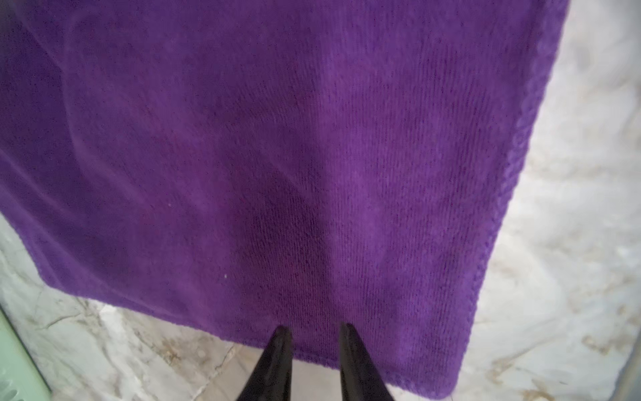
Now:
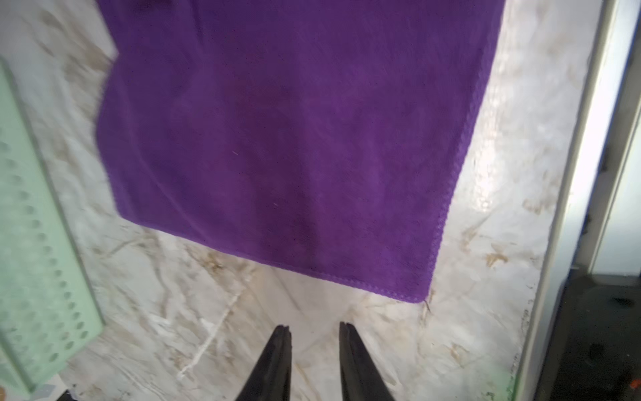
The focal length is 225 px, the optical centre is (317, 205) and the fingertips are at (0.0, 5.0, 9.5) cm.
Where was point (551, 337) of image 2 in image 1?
out of view
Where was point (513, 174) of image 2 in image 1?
[573, 303]
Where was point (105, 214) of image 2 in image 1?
[34, 284]
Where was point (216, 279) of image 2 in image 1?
[174, 368]
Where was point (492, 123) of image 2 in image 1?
[547, 231]
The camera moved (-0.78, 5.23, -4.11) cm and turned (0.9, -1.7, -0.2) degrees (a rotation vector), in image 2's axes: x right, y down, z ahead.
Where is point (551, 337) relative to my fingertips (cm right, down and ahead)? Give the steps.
In image 1: out of view, so can't triangulate
Depth ≈ 14.3 cm
Right of the camera ≈ 15.0 cm
Down from the camera ≈ 7.8 cm
From the fingertips = (right, down, depth) - fingertips = (15.0, 7.8, 14.3) - (0.0, 5.0, 9.5) = (15.0, 2.8, 4.8) cm
Is that point where the fingertips would close? no
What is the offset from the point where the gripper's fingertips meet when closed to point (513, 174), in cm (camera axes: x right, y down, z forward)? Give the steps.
In image 1: (573, 303)
Lens distortion: small
Corrected for the turn = (573, 303) rotated by (-0.9, 1.7, 0.2) degrees = (590, 312)
Shift in y = 312 - 174 = 138 px
Pixels from centre = 312 - 205 = 107 px
Depth = (focal length × move down - pixels from centre × move ahead) / shift = (225 × 5.23 - 107 × (-4.11)) / 138 = (1176.75 - (-439.77)) / 138 = 1616.52 / 138 = 11.7 cm
Right of the camera = (x - centre x) × depth / focal length = (513 - 317) × 11.7 / 225 = 10.2 cm
Down from the camera = (y - centre y) × depth / focal length = (174 - 205) × 11.7 / 225 = -1.6 cm
From the fingertips = (right, down, depth) - fingertips = (10.2, -1.6, 11.7) - (0.0, 5.0, 9.5) = (10.2, -6.6, 2.2) cm
Is that point where the fingertips would close? no
